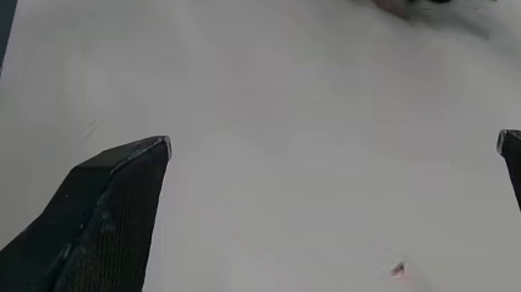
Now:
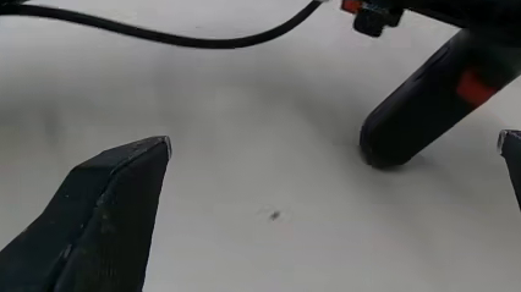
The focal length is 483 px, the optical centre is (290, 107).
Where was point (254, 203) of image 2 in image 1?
[370, 249]
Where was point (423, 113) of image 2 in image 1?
moved
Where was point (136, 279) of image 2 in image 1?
on the gripper
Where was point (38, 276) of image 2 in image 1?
on the gripper
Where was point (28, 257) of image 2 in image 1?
on the gripper
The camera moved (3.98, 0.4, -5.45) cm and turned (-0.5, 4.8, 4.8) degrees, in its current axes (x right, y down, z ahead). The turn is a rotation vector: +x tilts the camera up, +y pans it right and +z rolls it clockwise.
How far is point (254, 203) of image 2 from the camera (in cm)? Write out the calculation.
Same point in image 1: (370, 249)
Lens distortion: small
With the camera's turn undone = (370, 249) rotated by (0.5, -4.8, -4.8) degrees = (340, 237)
Parallax in x = 340 - 254 = 86 px
Pixels from centre = 340 - 290 = 50 px
Depth = (focal length * move right - pixels from centre * move ahead) / parallax = (483 * 3.98 - 50 * (-5.45)) / 86 = (1922.34 - (-272.5)) / 86 = 2194.84 / 86 = 25.5 cm
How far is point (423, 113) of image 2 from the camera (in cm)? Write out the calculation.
Same point in image 1: it moved, so can't triangulate
Depth by eye ≈ 24.9 cm
